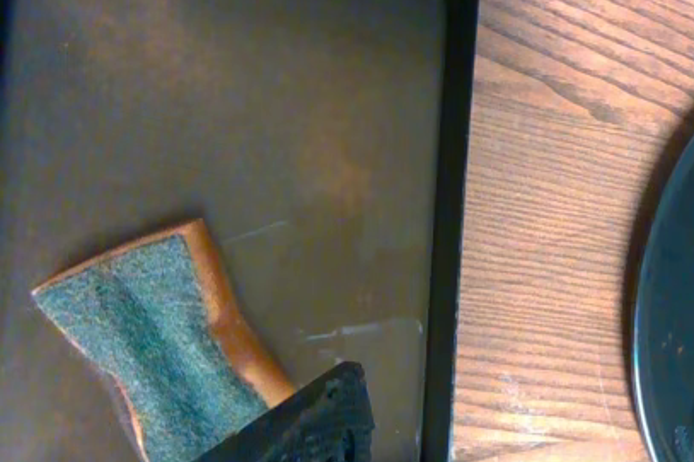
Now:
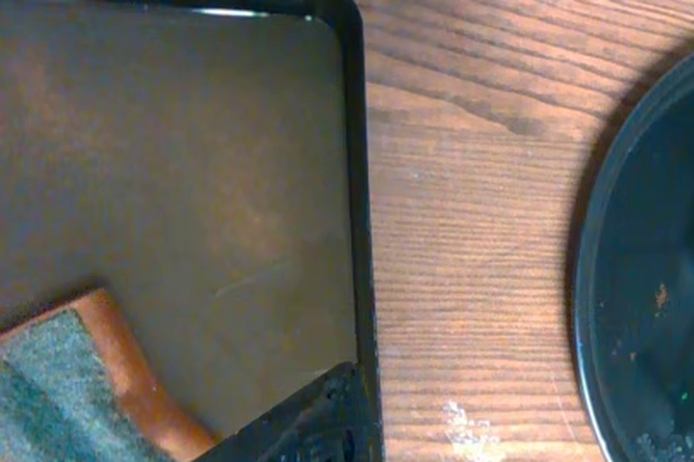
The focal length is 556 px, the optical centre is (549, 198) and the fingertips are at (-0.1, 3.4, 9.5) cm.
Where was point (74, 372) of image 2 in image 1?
[177, 295]
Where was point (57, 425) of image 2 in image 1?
[154, 343]
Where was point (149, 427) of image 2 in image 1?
[234, 357]
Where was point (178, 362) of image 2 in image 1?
[261, 299]
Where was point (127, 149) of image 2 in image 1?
[235, 86]
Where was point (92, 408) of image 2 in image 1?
[190, 332]
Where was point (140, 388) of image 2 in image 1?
[227, 319]
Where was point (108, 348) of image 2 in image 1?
[206, 277]
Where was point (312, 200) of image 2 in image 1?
[402, 160]
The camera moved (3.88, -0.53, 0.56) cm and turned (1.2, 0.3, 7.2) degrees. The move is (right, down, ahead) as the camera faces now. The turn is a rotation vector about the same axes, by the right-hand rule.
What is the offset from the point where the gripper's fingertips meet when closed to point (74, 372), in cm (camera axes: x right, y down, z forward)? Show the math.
Same point in image 1: (177, 295)
Lens distortion: small
With the camera's turn undone = (177, 295) rotated by (-1.2, -0.3, -7.2) degrees = (187, 354)
Parallax in x = 187 - 74 = 113 px
Pixels from centre = 187 - 549 = -362 px
Depth = (focal length * move right - pixels from centre * move ahead) / parallax = (556 * 3.88 - (-362) * 0.56) / 113 = (2157.28 - (-202.72)) / 113 = 2360 / 113 = 20.9 cm
Right of the camera ~ -18.1 cm
Down from the camera ~ 6.6 cm
Offset = (right, down, depth) - fingertips = (-18.1, 6.6, 20.9) - (-0.1, 3.4, 9.5) = (-18.0, 3.2, 11.4) cm
Between the fingers? no
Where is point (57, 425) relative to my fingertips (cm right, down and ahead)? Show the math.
Same point in image 1: (154, 343)
Lens distortion: small
With the camera's turn undone = (154, 343) rotated by (-1.2, -0.3, -7.2) degrees = (169, 405)
Parallax in x = 169 - 57 = 112 px
Pixels from centre = 169 - 549 = -380 px
Depth = (focal length * move right - pixels from centre * move ahead) / parallax = (556 * 3.88 - (-380) * 0.56) / 112 = (2157.28 - (-212.8)) / 112 = 2370.08 / 112 = 21.2 cm
Right of the camera ~ -19.0 cm
Down from the camera ~ 8.8 cm
Offset = (right, down, depth) - fingertips = (-19.0, 8.8, 21.2) - (-0.1, 3.4, 9.5) = (-18.9, 5.4, 11.7) cm
Between the fingers? no
